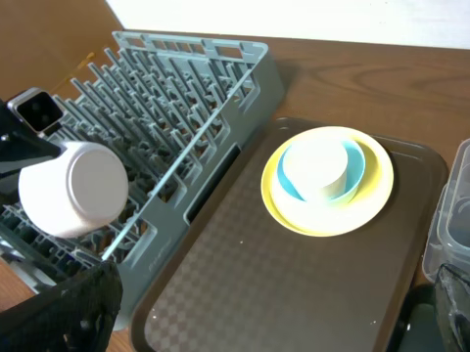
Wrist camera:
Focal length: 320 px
### Which is the wider of the two in real life, the small white cup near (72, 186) or the plate near (311, 220)?
A: the small white cup
B: the plate
B

### camera fixed. does the small white cup move left or right to get centred horizontally?
A: left
B: right
B

### left or right: which way does the plate near (311, 220) go to reach the small white cup?
A: left
B: right
A

